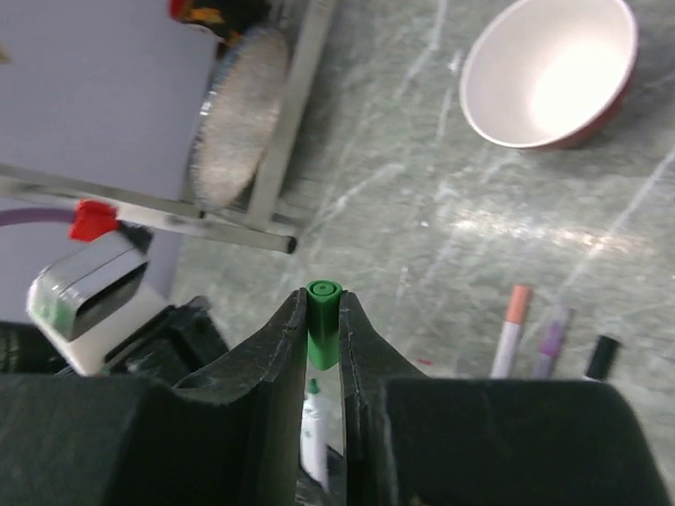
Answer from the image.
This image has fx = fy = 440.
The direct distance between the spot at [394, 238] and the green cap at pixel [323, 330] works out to 314mm.
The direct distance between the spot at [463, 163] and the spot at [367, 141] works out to 131mm.
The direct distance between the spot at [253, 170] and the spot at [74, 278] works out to 367mm.
